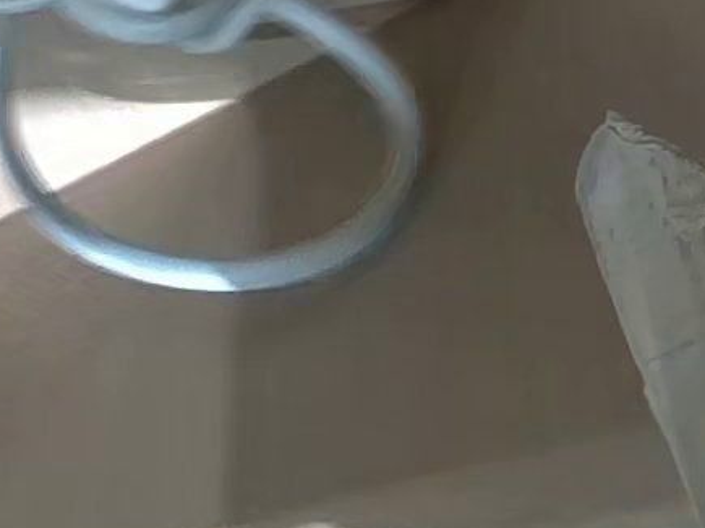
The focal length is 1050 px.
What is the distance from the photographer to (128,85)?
23.0 cm

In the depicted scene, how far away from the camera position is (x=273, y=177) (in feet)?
0.691

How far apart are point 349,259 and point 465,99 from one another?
0.036 metres

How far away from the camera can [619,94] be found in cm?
17.5

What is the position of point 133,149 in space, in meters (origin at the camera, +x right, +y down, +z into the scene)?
(-0.052, -0.027, 0.243)

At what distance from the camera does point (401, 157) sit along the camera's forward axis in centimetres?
18.7

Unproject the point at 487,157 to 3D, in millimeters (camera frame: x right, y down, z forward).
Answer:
(21, -18, 183)

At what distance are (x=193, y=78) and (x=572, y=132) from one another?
0.290 ft

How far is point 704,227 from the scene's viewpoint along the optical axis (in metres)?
0.105

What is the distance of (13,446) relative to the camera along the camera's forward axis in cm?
20.8

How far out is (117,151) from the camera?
244 millimetres

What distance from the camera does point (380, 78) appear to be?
193 mm

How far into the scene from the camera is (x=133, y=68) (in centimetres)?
22.6

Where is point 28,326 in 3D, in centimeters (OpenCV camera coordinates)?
(-7.3, 1.4, 23.0)
